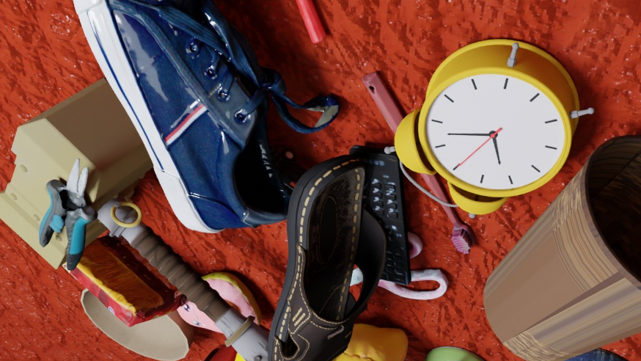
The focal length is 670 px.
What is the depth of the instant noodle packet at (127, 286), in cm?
76.2
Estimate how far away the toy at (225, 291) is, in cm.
81.0
